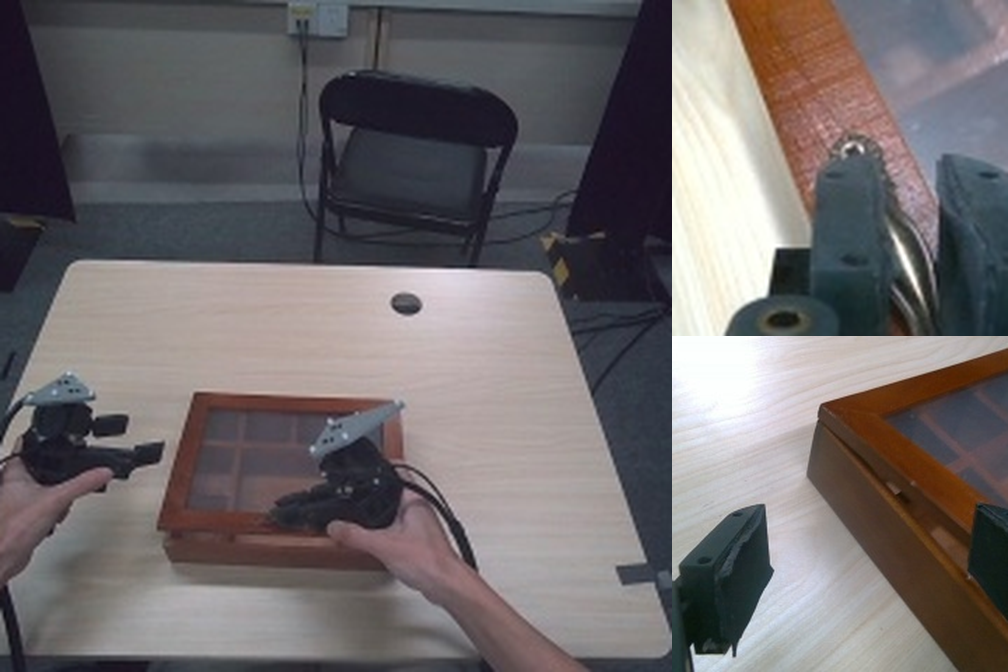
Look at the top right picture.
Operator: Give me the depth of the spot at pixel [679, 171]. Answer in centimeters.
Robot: 26.6 cm
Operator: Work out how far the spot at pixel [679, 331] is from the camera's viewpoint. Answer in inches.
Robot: 9.1 in
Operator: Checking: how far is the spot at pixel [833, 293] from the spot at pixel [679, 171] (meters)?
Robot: 0.198 m
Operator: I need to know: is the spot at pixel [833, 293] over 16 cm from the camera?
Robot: Nope
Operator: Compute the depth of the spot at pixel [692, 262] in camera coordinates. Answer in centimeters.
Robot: 24.3 cm
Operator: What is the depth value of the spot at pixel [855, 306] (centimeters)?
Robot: 7.9 cm
